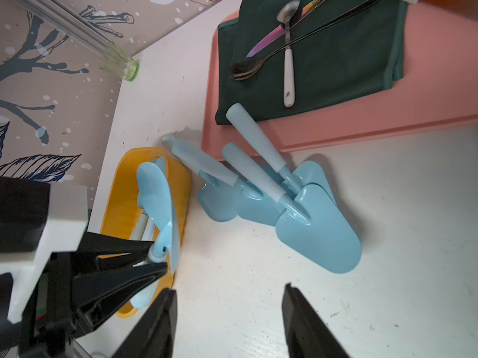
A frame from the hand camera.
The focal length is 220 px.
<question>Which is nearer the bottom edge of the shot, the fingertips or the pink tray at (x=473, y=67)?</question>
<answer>The fingertips are nearer the bottom of the shot than the pink tray at (x=473, y=67).</answer>
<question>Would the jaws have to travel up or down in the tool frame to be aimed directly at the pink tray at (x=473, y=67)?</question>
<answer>To aim directly at the pink tray at (x=473, y=67), the end effector must shift, in its own frame, up.</answer>
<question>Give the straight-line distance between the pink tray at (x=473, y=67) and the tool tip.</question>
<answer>The Euclidean distance from the gripper fingertips to the pink tray is 28.9 cm.</answer>
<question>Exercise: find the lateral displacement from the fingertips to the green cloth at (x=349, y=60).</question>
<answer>The arm's lateral step to align the jaws with the green cloth is 14.6 cm right.</answer>
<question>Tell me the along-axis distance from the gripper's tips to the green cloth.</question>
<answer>For the fingertips to be even with the green cloth, the arm must advance 23.8 cm.</answer>
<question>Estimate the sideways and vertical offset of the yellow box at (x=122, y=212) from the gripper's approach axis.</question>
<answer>To line the gripper up with the yellow box at (x=122, y=212) in its own frame, it should move 20.9 cm left and 17.8 cm down.</answer>
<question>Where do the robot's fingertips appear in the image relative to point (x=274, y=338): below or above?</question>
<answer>In the image, the robot's fingertips are above point (x=274, y=338).</answer>
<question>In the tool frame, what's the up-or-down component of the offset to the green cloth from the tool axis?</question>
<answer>In the wrist camera image, the vertical offset of the green cloth from the gripper's pointing line is 7.8 cm up.</answer>
